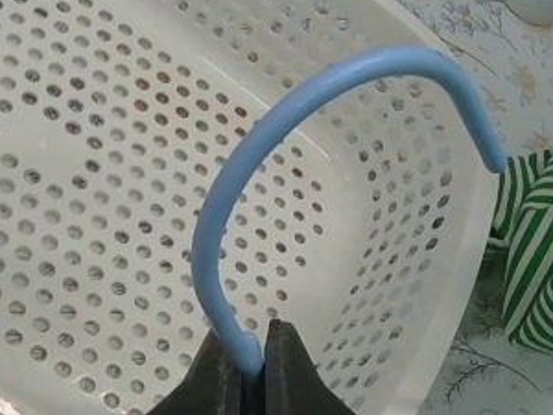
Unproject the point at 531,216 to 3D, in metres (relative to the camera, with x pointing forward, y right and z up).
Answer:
(0.377, 0.132, -0.005)

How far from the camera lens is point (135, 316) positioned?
31.4 centimetres

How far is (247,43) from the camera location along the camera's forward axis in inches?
14.70

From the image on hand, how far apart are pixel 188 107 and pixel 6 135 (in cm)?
9.0

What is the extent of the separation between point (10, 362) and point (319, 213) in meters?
0.167

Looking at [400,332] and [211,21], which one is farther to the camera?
[211,21]

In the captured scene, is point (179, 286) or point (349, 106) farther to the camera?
point (349, 106)

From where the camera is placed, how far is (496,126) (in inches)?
17.97

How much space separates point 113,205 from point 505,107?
26.6cm

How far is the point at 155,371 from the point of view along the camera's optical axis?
31.0 cm

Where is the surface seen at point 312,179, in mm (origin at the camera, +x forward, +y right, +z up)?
(379, 19, 14)

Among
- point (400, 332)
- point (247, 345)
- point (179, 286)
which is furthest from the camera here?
point (179, 286)

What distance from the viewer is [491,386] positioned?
0.379 m

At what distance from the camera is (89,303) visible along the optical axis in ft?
1.019

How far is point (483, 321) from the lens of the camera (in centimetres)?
39.3

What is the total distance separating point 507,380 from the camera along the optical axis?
38.5 cm

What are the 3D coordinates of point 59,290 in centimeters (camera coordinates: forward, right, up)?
(30.6, -9.2, -3.5)

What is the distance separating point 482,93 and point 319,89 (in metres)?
0.379

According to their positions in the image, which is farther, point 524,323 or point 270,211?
point 270,211

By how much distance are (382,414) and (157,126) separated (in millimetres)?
180

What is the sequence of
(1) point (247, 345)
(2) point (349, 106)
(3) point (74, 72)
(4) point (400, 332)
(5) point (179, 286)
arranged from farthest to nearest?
(2) point (349, 106) > (3) point (74, 72) > (5) point (179, 286) > (4) point (400, 332) > (1) point (247, 345)

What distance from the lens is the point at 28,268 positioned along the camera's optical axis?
0.998 feet

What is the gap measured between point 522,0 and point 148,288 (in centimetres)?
33.4
